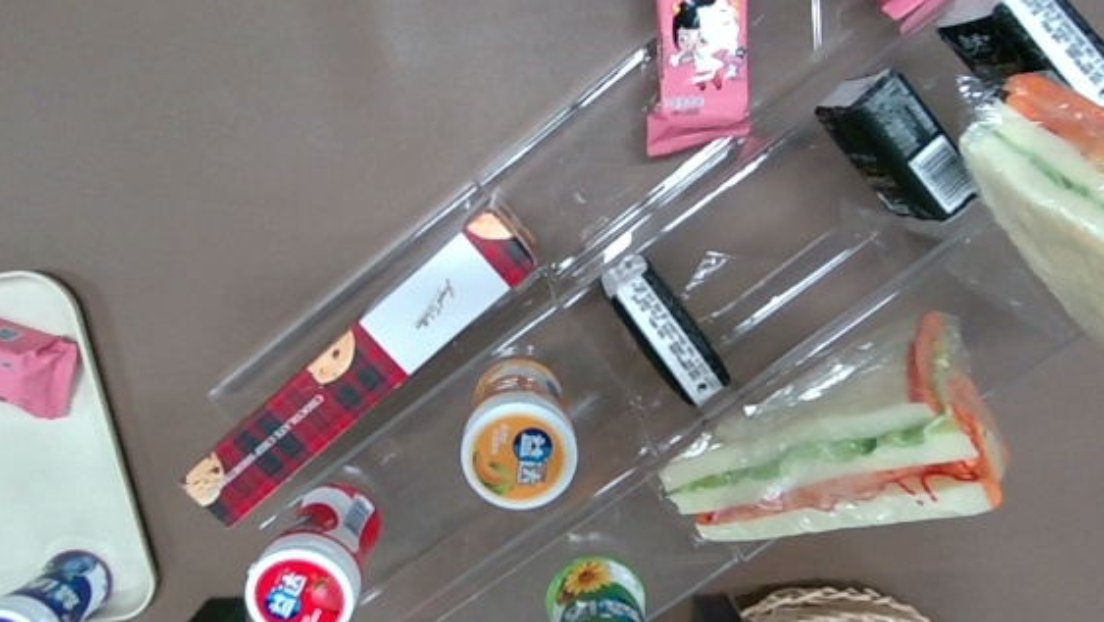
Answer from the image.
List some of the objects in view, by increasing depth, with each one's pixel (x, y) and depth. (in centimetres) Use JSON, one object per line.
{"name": "wrapped sandwich", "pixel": [893, 426], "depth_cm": 27.2}
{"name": "red plaid cookie box", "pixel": [491, 256], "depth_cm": 39.4}

